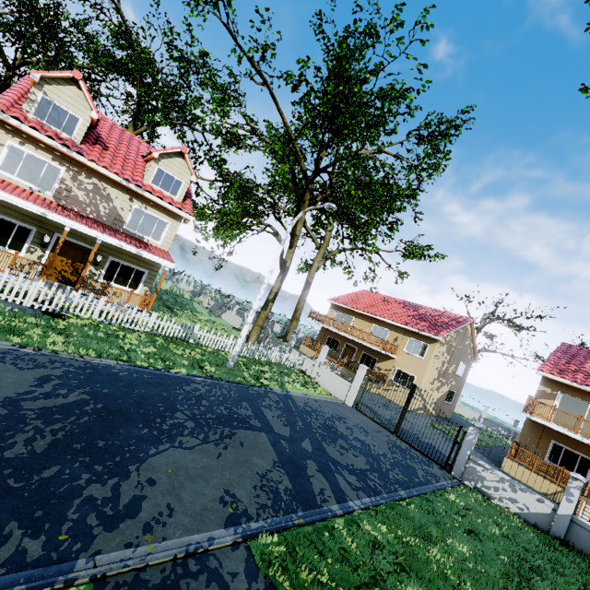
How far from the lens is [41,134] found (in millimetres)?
12758

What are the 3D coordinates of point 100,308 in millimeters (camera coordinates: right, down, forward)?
(-8289, 571, 12602)

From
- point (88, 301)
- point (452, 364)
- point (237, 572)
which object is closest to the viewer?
point (237, 572)

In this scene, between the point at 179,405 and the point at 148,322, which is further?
the point at 148,322

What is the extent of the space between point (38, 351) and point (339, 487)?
9.23 metres

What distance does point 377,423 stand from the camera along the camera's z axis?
16.3 meters

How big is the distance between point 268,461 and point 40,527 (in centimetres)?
490

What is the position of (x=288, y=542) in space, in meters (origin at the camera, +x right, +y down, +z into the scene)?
(-0.13, 4.50, 5.36)

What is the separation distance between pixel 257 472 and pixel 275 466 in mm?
708

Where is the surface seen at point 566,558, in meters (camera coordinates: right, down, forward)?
(8.60, 8.34, 9.34)

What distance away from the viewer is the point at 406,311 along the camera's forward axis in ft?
101

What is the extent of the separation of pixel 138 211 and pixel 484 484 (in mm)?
20641

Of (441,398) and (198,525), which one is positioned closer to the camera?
(198,525)

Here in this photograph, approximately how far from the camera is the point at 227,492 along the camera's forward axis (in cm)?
596

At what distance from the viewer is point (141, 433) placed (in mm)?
6637

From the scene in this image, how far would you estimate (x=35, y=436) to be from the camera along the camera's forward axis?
529cm

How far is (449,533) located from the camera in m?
7.83

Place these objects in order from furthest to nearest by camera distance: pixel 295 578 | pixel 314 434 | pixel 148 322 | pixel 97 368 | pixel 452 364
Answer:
1. pixel 452 364
2. pixel 148 322
3. pixel 314 434
4. pixel 97 368
5. pixel 295 578

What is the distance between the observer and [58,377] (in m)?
7.46

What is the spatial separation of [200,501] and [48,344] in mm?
6808

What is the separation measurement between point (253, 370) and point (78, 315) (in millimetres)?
8306

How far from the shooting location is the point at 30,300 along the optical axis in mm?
11141
